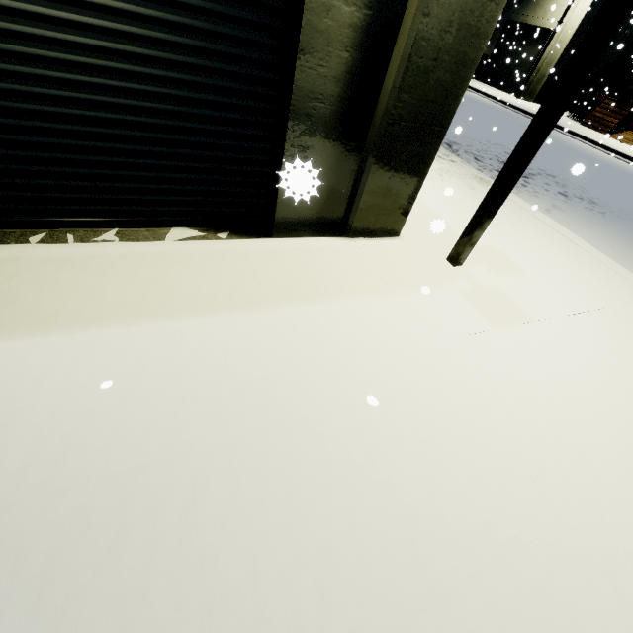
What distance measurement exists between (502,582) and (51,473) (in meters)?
2.87

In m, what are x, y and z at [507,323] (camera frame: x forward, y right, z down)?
(3.96, 2.39, 0.09)

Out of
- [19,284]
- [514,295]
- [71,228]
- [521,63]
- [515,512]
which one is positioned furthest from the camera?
[521,63]

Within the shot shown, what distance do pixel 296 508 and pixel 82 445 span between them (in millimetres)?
1432

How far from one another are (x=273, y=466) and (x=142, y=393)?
1.11 metres

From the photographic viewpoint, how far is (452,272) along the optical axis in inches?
179

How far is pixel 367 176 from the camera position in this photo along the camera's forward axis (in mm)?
3924

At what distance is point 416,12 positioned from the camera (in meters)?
2.89

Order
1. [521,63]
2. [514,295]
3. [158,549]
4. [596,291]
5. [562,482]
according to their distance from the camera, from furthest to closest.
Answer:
[521,63] > [596,291] > [514,295] > [562,482] > [158,549]

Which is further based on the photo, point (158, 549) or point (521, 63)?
point (521, 63)

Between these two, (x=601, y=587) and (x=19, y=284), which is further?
(x=19, y=284)

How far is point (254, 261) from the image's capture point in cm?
373

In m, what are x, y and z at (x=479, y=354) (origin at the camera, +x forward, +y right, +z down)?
(3.46, 1.78, 0.42)

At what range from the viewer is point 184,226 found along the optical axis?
13.4 feet

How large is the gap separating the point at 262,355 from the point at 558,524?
8.55ft

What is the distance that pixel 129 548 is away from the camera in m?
1.73

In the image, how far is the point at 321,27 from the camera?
286 centimetres

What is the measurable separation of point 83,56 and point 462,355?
4.45m

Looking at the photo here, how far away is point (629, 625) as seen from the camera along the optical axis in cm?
200

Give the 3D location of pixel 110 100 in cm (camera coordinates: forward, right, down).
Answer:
(296, -193, -202)

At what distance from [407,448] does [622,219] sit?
11.4 metres

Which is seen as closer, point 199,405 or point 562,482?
point 199,405

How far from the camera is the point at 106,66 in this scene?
2.79 meters
